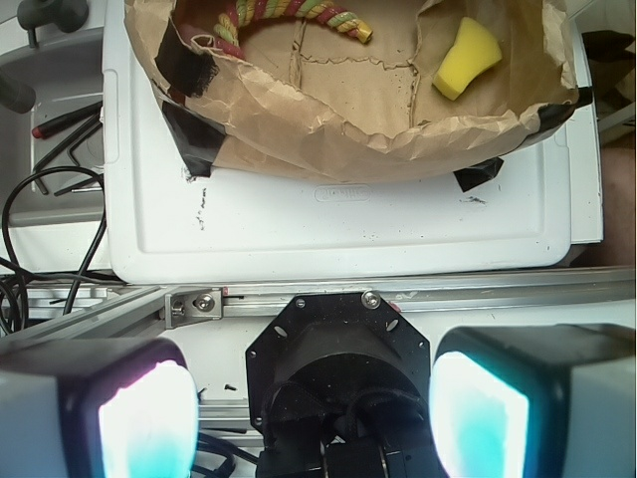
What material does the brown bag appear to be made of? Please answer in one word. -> Paper
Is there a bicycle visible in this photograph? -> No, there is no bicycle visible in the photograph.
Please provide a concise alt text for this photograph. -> An overhead view of a robot workspace shows an open bag holding a rope-like item and a yellow object on a white plastic surface.
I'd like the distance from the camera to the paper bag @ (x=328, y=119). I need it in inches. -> 6.8 inches
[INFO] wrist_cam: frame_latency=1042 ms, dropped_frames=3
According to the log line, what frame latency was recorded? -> The recorded frame latency was 1042 ms.
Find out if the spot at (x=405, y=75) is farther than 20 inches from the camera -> no
